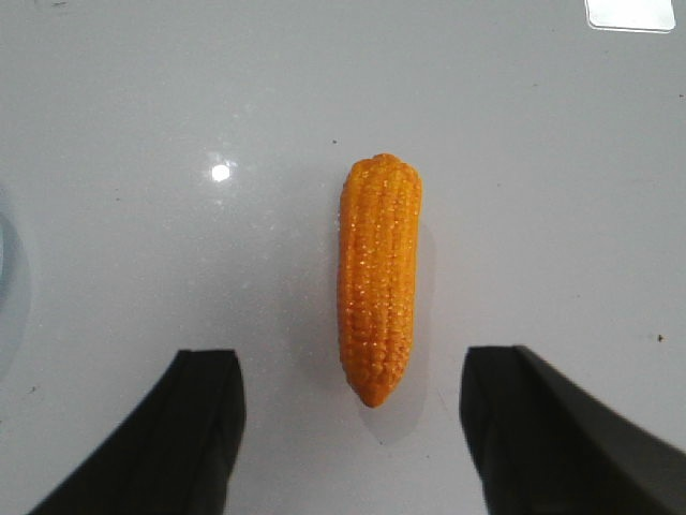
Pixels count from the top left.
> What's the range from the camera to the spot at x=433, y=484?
10.5 inches.
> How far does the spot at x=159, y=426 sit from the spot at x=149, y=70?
13.2 inches.
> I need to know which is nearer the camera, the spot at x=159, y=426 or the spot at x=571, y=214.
The spot at x=159, y=426.
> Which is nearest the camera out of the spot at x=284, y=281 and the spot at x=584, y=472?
The spot at x=584, y=472.
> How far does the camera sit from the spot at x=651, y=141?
13.6 inches.
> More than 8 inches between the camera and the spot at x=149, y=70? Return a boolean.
True
